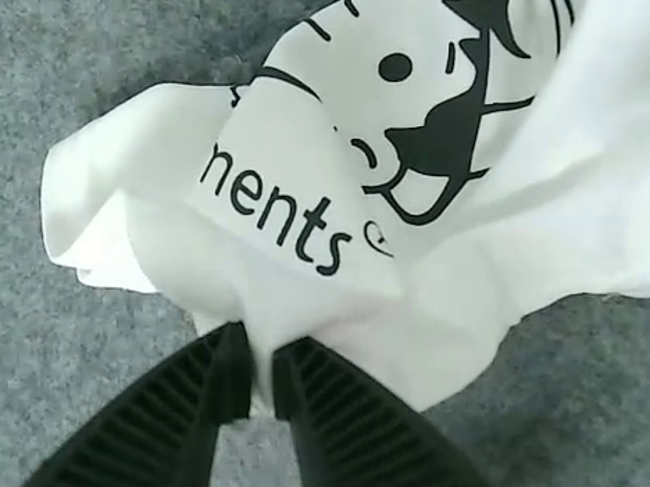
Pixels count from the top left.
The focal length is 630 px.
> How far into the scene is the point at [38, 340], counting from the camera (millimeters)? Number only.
244
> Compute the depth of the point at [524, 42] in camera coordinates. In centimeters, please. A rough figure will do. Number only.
20
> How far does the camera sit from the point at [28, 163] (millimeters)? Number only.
235
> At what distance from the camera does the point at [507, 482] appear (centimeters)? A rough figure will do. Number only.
24
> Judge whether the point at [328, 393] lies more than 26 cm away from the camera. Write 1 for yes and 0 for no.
0
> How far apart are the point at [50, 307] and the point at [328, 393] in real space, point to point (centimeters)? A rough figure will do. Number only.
17
